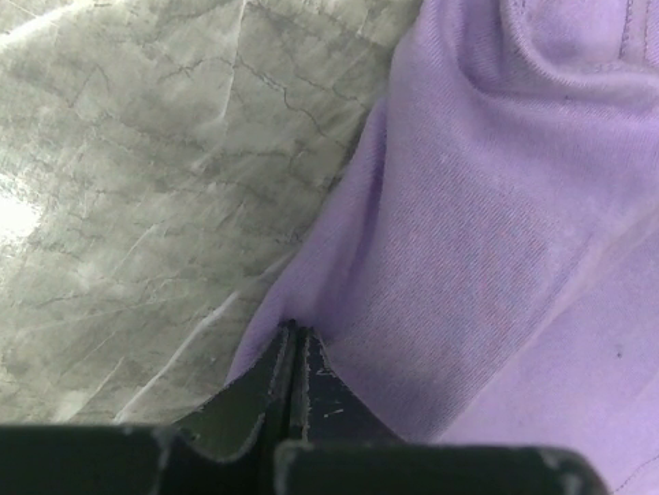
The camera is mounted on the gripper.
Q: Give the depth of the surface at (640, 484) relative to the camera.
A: Looking through the camera, the surface at (640, 484) is about 22.2 cm away.
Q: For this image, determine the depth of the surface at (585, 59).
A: The distance between the lens and the surface at (585, 59) is 14.2 cm.
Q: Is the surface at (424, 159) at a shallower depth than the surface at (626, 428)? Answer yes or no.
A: yes
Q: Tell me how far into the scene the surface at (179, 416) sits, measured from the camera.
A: Measured from the camera, the surface at (179, 416) is 15.2 cm away.
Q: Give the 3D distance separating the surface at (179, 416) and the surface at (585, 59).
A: The distance separating the surface at (179, 416) and the surface at (585, 59) is roughly 14.7 cm.
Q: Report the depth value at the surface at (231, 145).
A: From where the picture was taken, the surface at (231, 145) is about 13.2 cm away.
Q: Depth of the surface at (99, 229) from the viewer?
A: The camera's distance to the surface at (99, 229) comes out to 12.8 cm.
